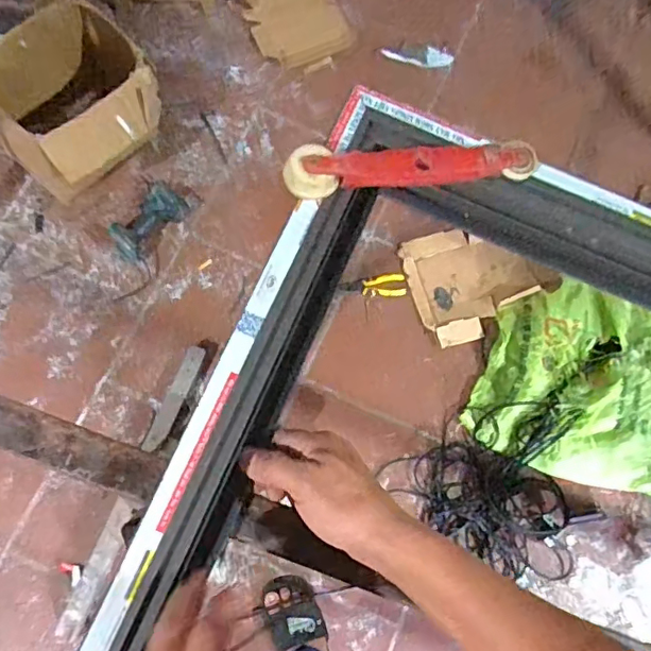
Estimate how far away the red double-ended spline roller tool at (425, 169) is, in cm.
47.5
